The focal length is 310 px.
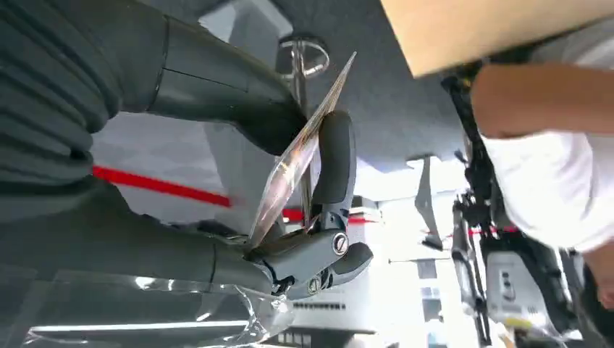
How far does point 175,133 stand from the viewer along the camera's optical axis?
2.603 m

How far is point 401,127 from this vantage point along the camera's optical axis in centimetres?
280.3

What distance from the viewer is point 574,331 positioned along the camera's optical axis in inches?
55.66

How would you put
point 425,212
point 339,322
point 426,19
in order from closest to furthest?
point 426,19, point 425,212, point 339,322

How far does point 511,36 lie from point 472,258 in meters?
1.637

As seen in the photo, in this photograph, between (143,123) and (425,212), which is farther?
(425,212)

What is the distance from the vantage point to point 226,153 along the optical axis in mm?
1152

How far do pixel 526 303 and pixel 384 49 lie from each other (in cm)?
146.0

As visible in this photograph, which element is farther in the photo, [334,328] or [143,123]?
[334,328]

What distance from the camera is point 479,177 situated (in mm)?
1834

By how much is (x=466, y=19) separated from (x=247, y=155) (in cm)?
83.1

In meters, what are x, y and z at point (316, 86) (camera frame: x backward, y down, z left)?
(-2.067, -0.591, -0.057)

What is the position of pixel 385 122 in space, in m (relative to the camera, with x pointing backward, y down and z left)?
(-2.685, -0.464, -0.669)

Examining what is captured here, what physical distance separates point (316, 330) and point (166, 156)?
4.107 meters

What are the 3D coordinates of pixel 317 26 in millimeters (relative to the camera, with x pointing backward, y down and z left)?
(-1512, -726, -49)

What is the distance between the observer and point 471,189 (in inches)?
74.20

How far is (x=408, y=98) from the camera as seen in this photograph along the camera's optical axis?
230.8cm

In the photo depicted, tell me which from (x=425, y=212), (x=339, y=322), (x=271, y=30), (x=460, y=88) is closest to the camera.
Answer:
(x=271, y=30)

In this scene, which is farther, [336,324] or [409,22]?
[336,324]

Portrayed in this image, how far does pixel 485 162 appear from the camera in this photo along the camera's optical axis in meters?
1.860

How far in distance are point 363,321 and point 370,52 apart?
4.697m

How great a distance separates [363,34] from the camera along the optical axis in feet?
5.220

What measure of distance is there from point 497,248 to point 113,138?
288.5cm
